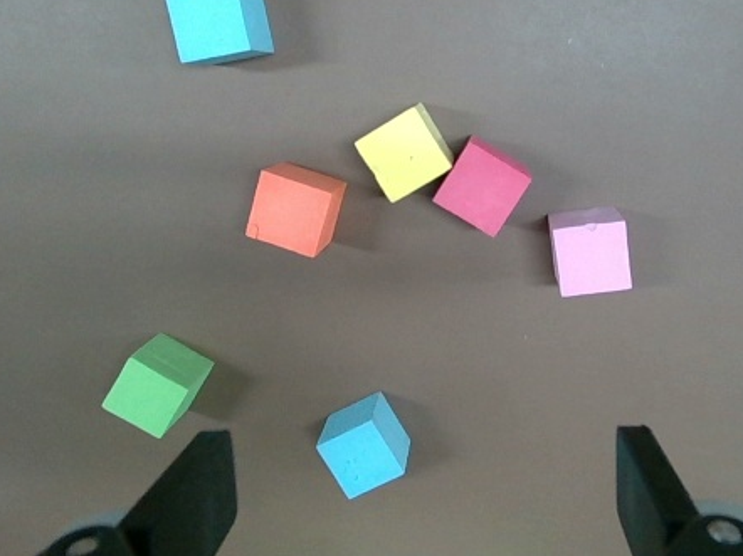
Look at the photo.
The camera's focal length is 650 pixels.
[request] Suppose the picture is mirrored top-to-bottom. Is the purple block at pixel (590, 247) then to the left or right of the green block at pixel (157, 385)?
[reply] Right.
[request] If you listed the objects in the order a Hebrew reader scans a line, which comes first, the green block at pixel (157, 385) or the yellow block at pixel (407, 153)?
[reply] The yellow block.
[request] If something struck the purple block at pixel (590, 247) on its right as seen in the photo, would the purple block at pixel (590, 247) move toward the edge or the middle of the frame?
[reply] The middle.
[request] Treated as a south-up map, would the purple block at pixel (590, 247) lie to the north of the yellow block at pixel (407, 153)?
[reply] Yes.
